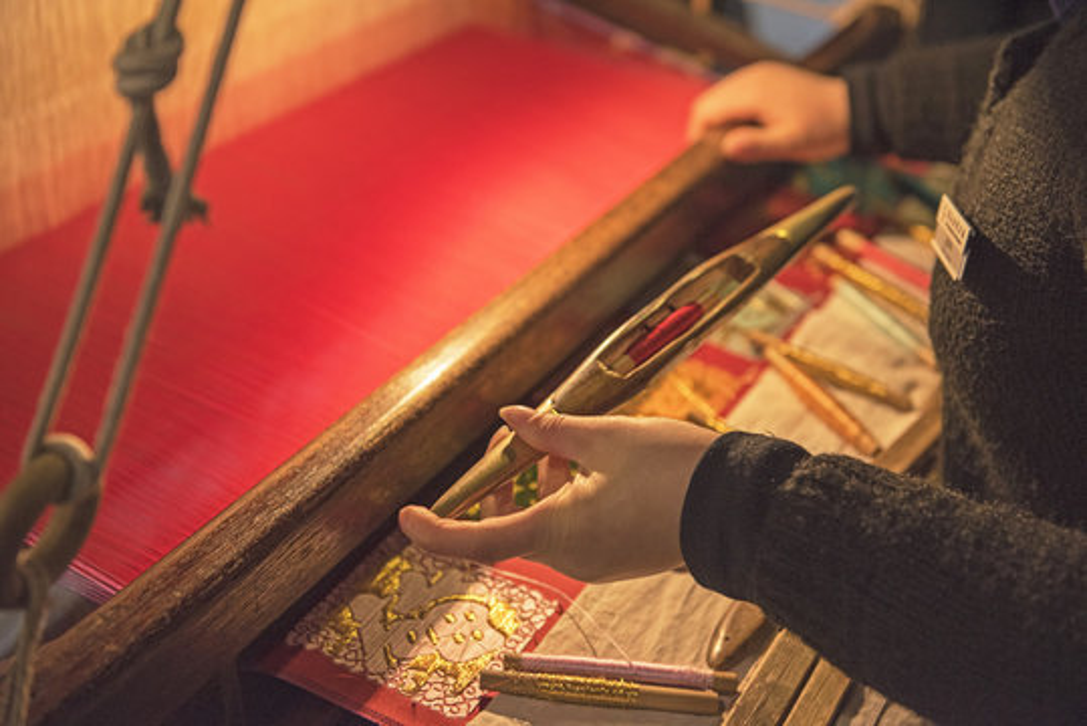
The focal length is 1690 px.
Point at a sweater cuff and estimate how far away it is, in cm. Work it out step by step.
Location: (733, 509)
Edge pixels: (706, 585), (757, 434)
Apparent size = √((757 − 706)² + (585 − 434)²) = 159 px
Actual size ≈ 9.0 cm
Depth = focal length × actual size ÷ apparent size = 1690 × 9.0 ÷ 159 = 95.7 cm
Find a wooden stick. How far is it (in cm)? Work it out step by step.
Location: (601, 692)
Edge pixels: (480, 680), (722, 706)
Apparent size = √((722 − 480)² + (706 − 680)²) = 243 px
Actual size ≈ 14.8 cm
Depth = focal length × actual size ÷ apparent size = 1690 × 14.8 ÷ 243 = 102.9 cm
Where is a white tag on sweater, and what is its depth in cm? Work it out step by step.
Location: (952, 238)
Edge pixels: (944, 194), (956, 279)
Apparent size = √((956 − 944)² + (279 − 194)²) = 86 px
Actual size ≈ 5.6 cm
Depth = focal length × actual size ÷ apparent size = 1690 × 5.6 ÷ 86 = 110.0 cm
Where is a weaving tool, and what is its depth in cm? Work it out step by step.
Location: (654, 339)
Edge pixels: (436, 513), (848, 186)
Apparent size = √((848 − 436)² + (513 − 186)²) = 526 px
Actual size ≈ 34.5 cm
Depth = focal length × actual size ÷ apparent size = 1690 × 34.5 ÷ 526 = 110.8 cm
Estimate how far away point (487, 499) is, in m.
1.041
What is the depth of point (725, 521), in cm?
95.2
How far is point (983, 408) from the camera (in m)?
1.092
